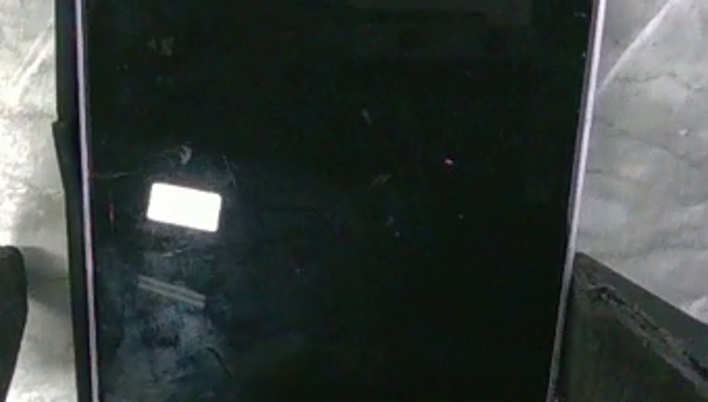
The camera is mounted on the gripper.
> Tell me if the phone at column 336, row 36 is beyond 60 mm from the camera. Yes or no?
Yes
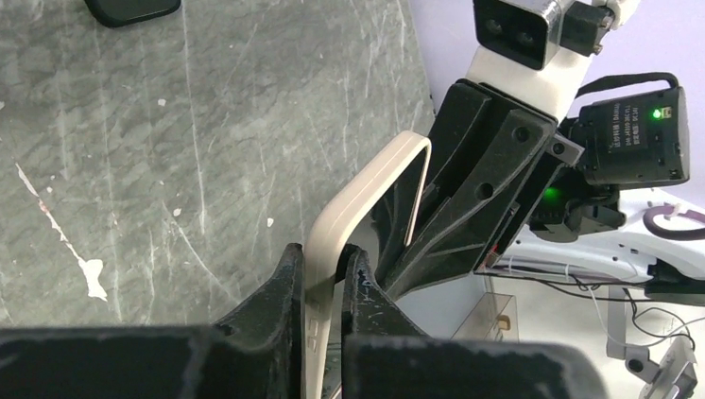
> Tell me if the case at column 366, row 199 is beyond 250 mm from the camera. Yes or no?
No
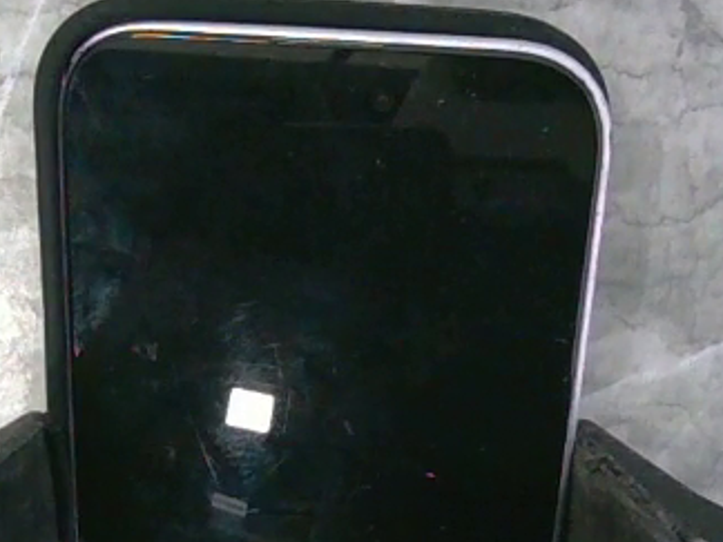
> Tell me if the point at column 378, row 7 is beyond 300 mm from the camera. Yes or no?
No
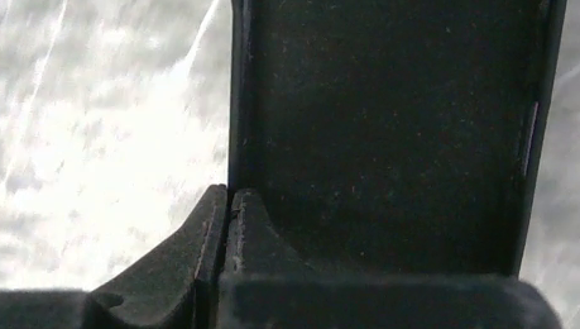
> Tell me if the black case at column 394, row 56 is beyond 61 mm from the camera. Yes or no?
Yes
